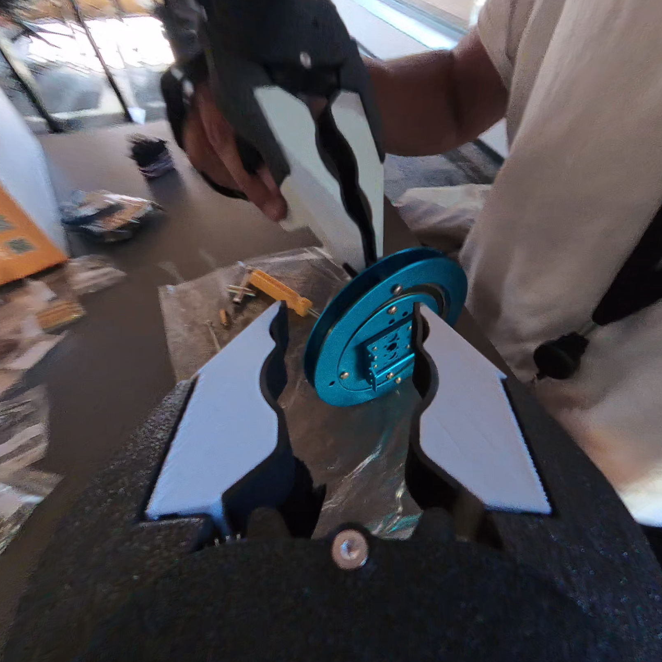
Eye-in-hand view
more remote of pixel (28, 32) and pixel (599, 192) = pixel (28, 32)
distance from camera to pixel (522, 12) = 0.266 m
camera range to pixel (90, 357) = 0.293 m
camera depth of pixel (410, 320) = 0.191 m
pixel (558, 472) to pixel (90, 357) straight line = 0.335 m
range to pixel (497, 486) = 0.062 m
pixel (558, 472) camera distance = 0.063 m
